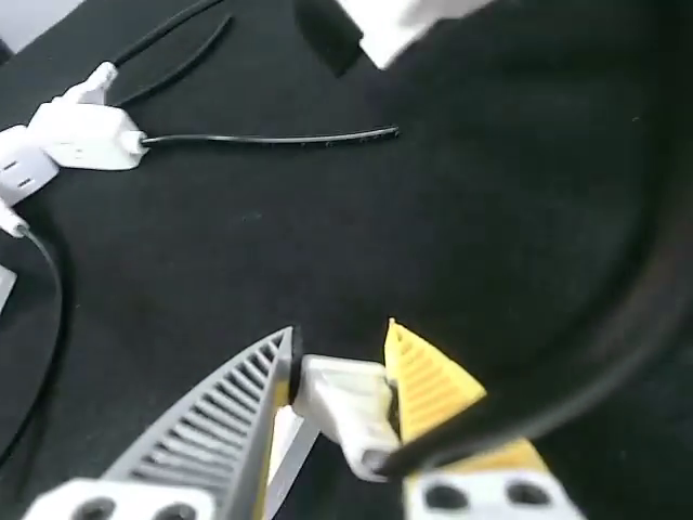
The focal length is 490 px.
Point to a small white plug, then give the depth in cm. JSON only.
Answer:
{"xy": [347, 407], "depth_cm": 10.2}

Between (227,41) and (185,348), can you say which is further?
(227,41)

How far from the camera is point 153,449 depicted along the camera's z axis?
3.25 inches

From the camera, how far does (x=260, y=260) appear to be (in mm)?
205

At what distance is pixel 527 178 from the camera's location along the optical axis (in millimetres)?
195

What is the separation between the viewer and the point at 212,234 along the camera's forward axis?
0.721 ft

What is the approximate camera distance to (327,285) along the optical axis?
0.627ft

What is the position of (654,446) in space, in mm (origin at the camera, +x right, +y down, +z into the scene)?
(90, 54, 138)

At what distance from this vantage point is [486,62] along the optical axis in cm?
23.5

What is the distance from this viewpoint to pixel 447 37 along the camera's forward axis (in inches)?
9.92

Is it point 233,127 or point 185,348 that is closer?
point 185,348

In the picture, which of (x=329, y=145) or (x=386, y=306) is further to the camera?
(x=329, y=145)

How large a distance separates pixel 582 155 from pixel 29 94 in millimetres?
329

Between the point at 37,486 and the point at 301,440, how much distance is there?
0.102 m

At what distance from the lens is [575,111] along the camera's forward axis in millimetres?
207

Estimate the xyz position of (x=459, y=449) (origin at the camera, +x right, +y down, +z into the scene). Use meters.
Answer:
(0.018, 0.029, 0.073)

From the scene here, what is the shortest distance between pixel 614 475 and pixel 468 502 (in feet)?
0.292
